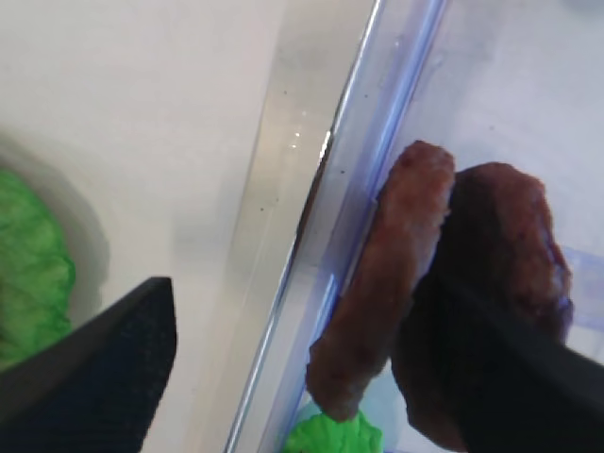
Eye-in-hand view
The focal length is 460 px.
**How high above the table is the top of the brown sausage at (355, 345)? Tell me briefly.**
Its top is 3.6 in up.

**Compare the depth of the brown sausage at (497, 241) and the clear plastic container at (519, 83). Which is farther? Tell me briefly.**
Farther: the clear plastic container

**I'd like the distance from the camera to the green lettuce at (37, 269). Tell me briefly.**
About 6.8 in from the camera.

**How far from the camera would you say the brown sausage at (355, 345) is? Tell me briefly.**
Around 4.4 in.

